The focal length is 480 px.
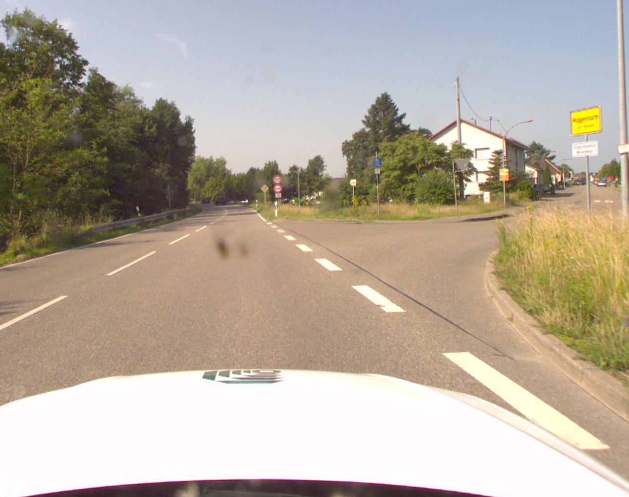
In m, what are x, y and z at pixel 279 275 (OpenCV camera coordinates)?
(-0.68, 0.45, 8.57)

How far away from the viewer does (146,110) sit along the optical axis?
65.1m

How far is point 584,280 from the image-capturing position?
18.1 feet

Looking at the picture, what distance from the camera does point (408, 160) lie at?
119 feet

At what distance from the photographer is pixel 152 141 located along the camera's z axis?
6053 centimetres

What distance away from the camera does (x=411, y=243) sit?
42.0 feet

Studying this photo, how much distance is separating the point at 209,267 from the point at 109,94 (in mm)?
44655

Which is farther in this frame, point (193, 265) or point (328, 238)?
point (328, 238)

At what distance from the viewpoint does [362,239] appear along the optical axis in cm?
1423

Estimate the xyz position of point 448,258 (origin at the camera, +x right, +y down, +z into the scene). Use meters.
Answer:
(2.48, 0.14, 9.86)

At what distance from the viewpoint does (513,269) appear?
7.25 meters

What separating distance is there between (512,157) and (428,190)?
33308mm

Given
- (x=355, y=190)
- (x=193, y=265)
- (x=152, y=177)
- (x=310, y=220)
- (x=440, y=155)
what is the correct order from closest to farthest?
(x=193, y=265) → (x=310, y=220) → (x=440, y=155) → (x=355, y=190) → (x=152, y=177)

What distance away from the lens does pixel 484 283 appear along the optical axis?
7.20 m

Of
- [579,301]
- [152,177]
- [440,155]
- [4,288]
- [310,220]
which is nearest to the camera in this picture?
[579,301]

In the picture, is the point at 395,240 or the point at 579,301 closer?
the point at 579,301

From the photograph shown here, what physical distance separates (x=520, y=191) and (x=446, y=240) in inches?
1520

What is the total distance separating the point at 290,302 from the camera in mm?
6551

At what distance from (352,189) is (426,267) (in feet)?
95.6

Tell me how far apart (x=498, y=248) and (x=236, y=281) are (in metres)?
4.93

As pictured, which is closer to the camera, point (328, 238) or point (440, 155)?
point (328, 238)

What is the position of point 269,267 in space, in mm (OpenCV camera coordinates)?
(-946, 345, 9598)

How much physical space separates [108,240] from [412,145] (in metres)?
24.1
